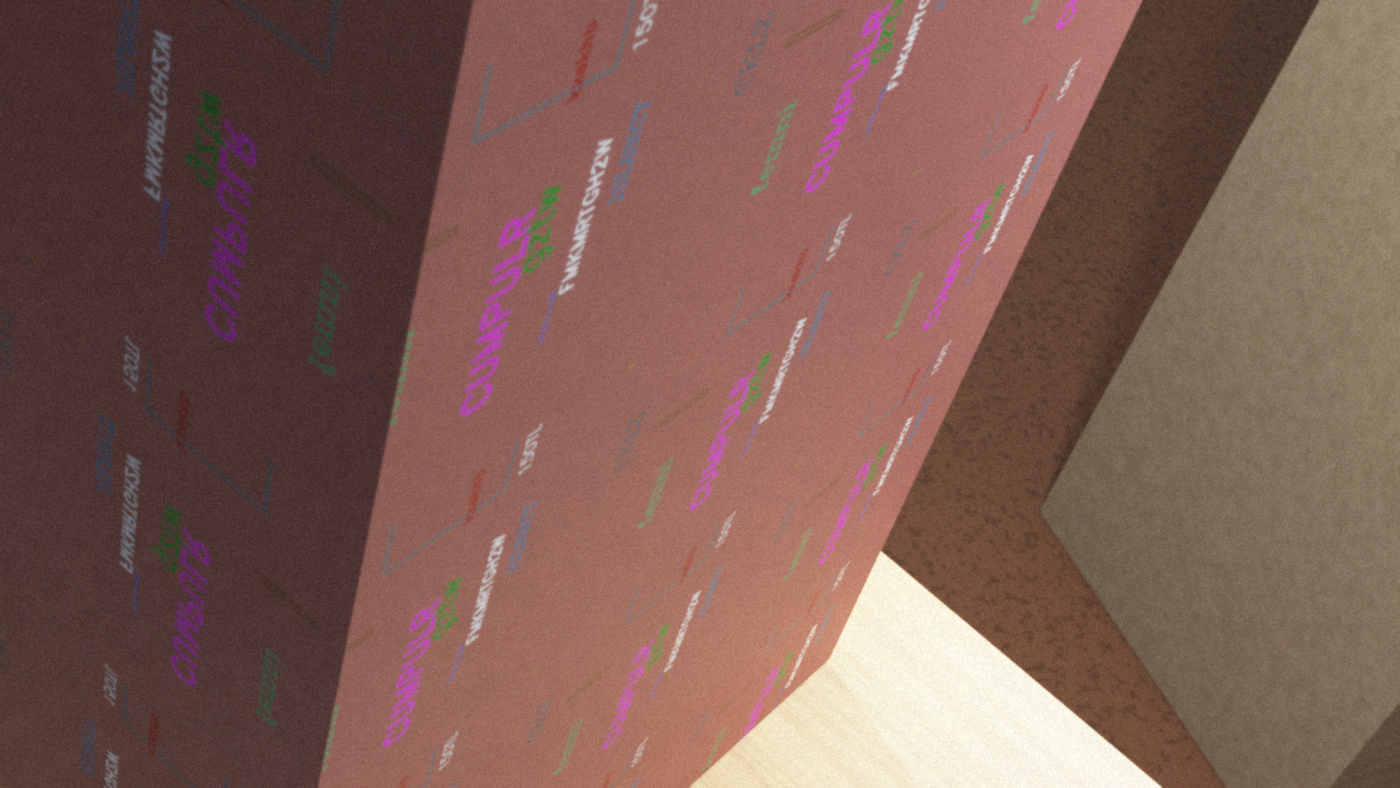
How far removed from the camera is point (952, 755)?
40.0 centimetres

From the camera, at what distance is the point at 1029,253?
9.438 feet

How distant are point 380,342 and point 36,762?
0.416 feet

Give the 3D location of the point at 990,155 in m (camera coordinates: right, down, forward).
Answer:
(0.040, -0.033, 0.285)

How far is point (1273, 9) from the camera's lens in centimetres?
350.9

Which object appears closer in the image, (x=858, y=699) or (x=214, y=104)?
(x=214, y=104)

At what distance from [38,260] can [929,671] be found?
24.0cm

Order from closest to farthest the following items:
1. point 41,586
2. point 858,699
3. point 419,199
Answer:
point 419,199 → point 41,586 → point 858,699

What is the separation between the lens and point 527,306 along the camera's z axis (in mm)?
196

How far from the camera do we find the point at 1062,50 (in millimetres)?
281

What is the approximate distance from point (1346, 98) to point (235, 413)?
1915 mm

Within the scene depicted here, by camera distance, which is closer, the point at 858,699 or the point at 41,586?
the point at 41,586

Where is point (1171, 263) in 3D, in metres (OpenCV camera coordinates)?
(0.676, -0.187, 2.940)

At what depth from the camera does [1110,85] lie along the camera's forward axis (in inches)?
126.89

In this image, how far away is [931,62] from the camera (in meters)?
0.24

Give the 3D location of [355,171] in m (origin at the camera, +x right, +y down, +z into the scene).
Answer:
(-0.029, -0.019, 0.174)

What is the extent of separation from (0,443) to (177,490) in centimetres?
3.5

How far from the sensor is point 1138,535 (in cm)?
235.7

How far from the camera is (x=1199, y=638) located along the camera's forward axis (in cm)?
228.9

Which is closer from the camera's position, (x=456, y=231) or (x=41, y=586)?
(x=456, y=231)

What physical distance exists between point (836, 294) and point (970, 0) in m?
0.05

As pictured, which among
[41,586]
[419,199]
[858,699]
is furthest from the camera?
[858,699]
